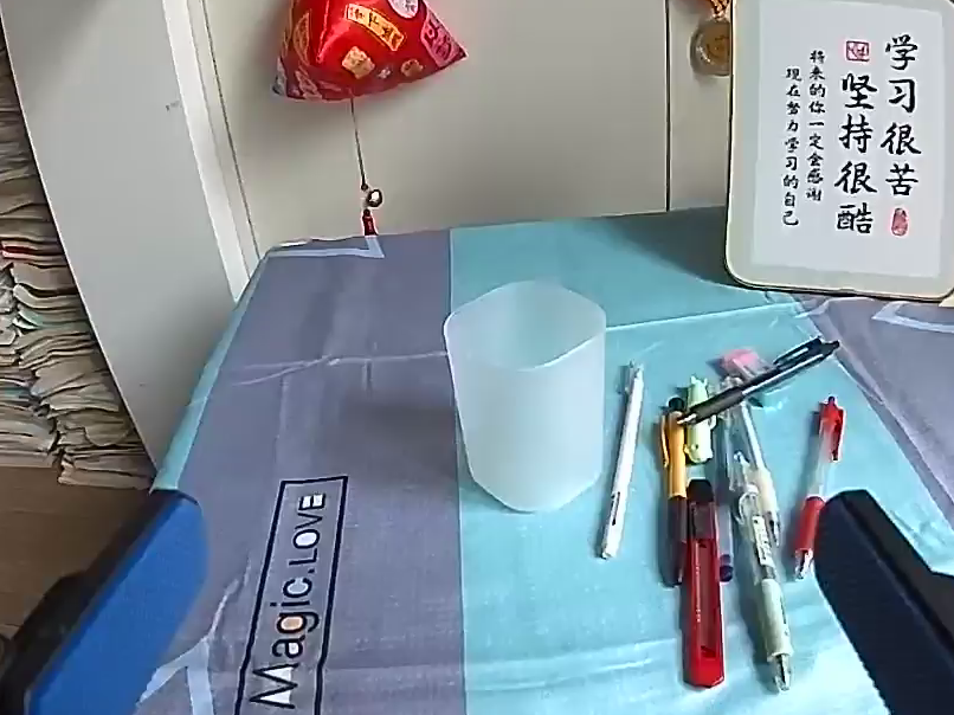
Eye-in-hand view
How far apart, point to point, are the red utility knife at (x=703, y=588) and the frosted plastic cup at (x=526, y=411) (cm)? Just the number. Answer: 11.7
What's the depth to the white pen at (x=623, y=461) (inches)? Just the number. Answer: 15.0
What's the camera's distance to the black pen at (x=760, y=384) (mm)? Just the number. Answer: 406
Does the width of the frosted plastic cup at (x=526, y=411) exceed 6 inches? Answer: no
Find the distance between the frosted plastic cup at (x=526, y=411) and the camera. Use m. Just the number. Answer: 0.327
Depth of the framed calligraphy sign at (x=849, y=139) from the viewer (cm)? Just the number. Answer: 49.7
